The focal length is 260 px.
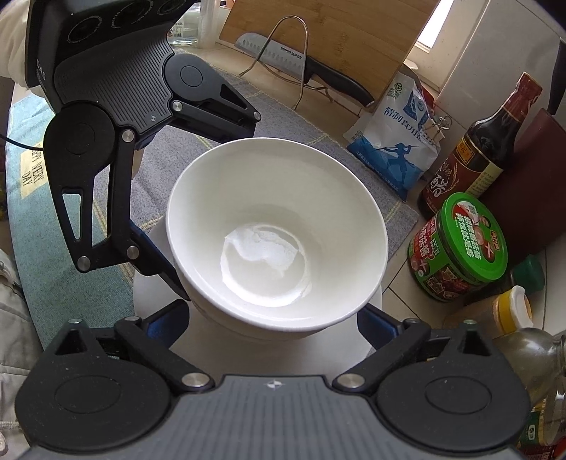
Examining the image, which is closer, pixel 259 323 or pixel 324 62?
pixel 259 323

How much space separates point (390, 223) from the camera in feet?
0.967

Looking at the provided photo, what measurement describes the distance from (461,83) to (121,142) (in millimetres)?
420

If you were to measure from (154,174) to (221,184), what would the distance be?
177 millimetres

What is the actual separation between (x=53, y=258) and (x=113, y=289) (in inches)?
3.35

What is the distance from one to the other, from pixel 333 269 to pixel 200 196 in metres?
0.078

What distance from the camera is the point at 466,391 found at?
4.2 centimetres

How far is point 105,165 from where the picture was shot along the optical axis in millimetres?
115

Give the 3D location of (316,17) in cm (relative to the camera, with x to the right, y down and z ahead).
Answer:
(6.8, -36.0, 30.5)

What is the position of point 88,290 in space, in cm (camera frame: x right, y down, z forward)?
(-16.8, 4.4, 19.2)

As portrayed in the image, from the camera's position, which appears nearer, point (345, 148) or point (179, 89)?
point (179, 89)

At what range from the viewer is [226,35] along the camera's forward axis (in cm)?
40.5

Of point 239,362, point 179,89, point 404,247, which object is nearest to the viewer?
point 179,89

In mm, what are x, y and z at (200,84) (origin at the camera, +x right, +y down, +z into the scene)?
(-50, -107, 151)

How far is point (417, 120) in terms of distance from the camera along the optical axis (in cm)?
29.8

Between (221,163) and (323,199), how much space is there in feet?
0.194

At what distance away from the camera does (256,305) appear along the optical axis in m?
0.130

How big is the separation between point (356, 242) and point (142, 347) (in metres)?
0.107

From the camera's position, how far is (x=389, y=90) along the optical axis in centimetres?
31.0

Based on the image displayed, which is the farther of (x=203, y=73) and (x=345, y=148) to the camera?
(x=345, y=148)

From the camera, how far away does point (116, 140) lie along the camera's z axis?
11.9 centimetres

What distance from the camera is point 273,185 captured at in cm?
14.7

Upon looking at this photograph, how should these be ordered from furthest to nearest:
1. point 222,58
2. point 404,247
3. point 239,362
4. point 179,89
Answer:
point 222,58
point 404,247
point 239,362
point 179,89
